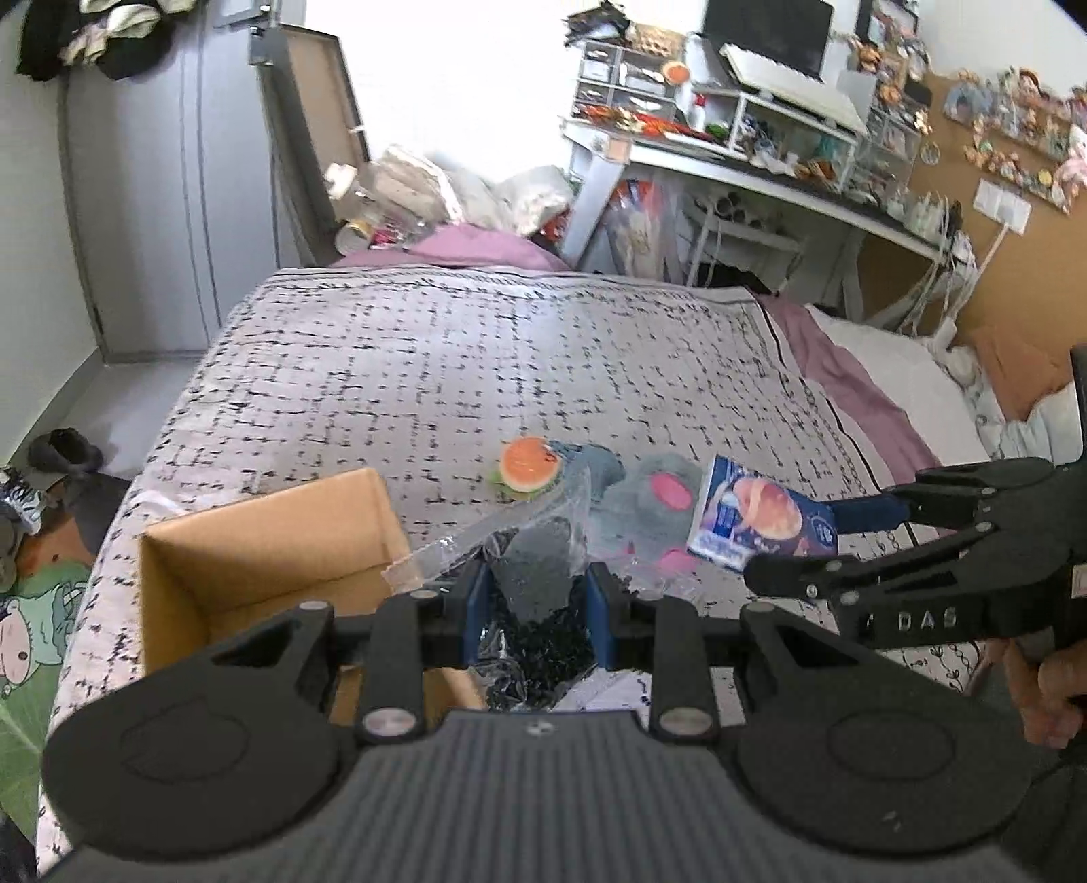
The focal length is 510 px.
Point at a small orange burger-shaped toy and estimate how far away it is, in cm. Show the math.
Position in the image: (530, 466)
Opposite edges: (500, 481), (551, 450)
Size in pixels = sqrt((551 - 500)**2 + (481 - 450)**2) = 60 px
Physical size ~ 4.7 cm
Distance = focal length * physical size / size in pixels = 510 * 4.7 / 60 = 40.0 cm
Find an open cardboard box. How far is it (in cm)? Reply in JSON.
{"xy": [272, 544], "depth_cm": 27.4}
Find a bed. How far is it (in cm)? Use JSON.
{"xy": [476, 354], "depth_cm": 56.3}
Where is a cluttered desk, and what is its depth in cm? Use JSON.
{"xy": [748, 170], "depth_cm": 73.3}
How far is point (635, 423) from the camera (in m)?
0.48
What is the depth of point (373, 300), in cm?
60.9
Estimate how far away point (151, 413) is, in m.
1.08
